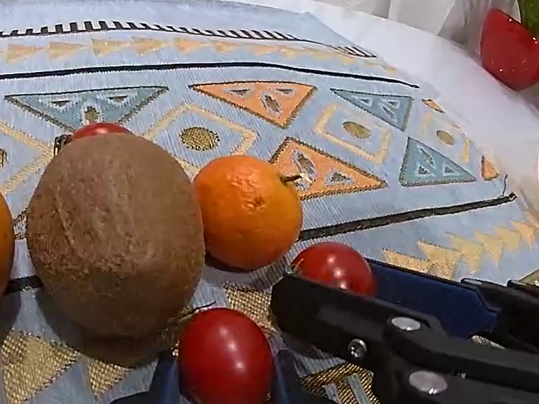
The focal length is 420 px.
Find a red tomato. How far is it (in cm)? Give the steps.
Position in the image: (223, 359)
Opposite edges: (177, 362), (272, 362)
Span in the image = 272 − 177 = 95 px
Physical span ≈ 2.6 cm
Distance from the camera = focal length × physical span ÷ span in the image = 420 × 2.6 ÷ 95 = 11.5 cm
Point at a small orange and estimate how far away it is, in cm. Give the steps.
Position in the image: (250, 210)
Opposite edges: (239, 155), (261, 266)
Span in the image = √((261 − 239)² + (266 − 155)²) = 113 px
Physical span ≈ 3.9 cm
Distance from the camera = focal length × physical span ÷ span in the image = 420 × 3.9 ÷ 113 = 14.5 cm
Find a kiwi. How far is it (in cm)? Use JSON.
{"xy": [113, 232], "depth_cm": 10.5}
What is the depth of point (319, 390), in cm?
13.4
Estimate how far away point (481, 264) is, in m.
0.200
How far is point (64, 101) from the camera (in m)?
0.190
